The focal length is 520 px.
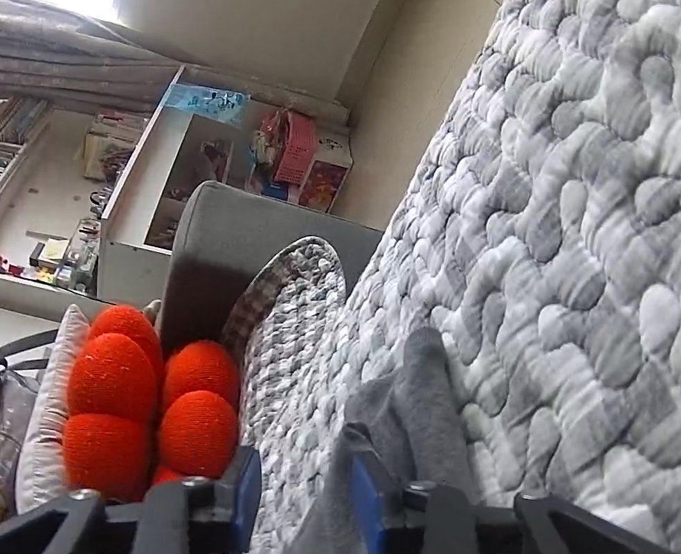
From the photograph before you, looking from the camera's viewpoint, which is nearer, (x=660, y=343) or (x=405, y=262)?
(x=660, y=343)

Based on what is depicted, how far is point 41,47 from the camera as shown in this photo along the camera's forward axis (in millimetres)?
1653

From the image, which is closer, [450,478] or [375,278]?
[450,478]

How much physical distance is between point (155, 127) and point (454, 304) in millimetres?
1575

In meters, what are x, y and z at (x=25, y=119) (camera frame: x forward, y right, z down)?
(1.751, -1.257, -0.684)

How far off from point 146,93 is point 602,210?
209.6 cm

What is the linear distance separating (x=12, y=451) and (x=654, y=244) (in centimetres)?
85.7

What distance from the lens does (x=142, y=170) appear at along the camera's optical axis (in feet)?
4.675

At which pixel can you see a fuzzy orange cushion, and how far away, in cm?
(147, 402), 64.4 cm

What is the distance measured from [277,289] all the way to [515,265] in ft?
1.791

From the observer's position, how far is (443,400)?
0.568ft

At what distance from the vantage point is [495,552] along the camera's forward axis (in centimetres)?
8.2

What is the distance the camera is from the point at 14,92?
1.763m

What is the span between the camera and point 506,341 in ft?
0.513

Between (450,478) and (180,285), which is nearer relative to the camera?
(450,478)

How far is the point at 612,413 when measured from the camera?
0.108m

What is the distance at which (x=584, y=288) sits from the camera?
0.428ft

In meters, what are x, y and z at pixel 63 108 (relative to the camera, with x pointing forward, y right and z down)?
(1.895, -1.160, -0.757)
